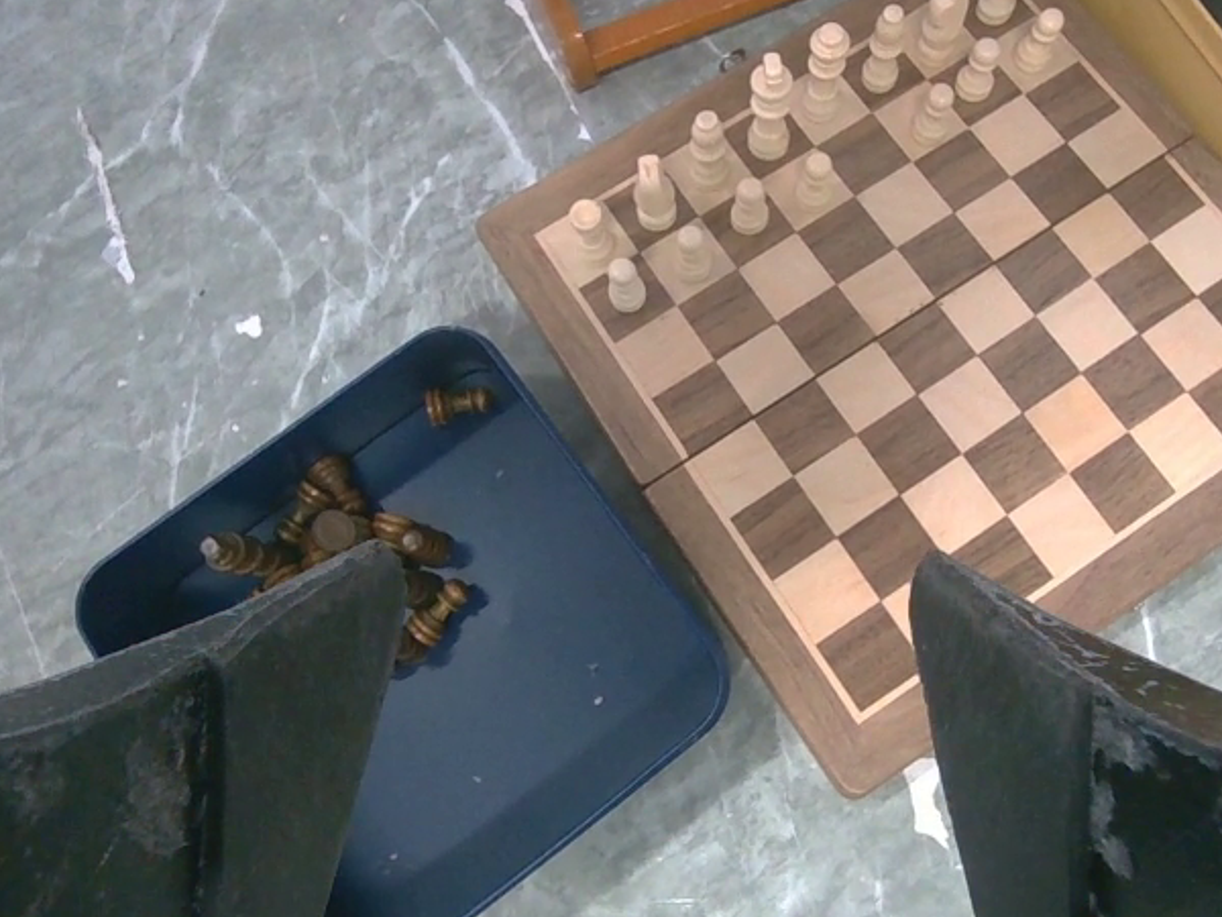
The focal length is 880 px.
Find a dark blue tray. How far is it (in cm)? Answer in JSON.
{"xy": [565, 736], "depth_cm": 35.8}
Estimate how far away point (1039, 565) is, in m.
0.343
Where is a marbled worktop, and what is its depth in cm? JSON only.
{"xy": [74, 206], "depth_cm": 42.6}
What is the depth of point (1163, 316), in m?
0.365
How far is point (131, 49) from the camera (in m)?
0.446
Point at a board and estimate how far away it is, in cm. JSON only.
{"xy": [992, 369], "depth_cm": 36.2}
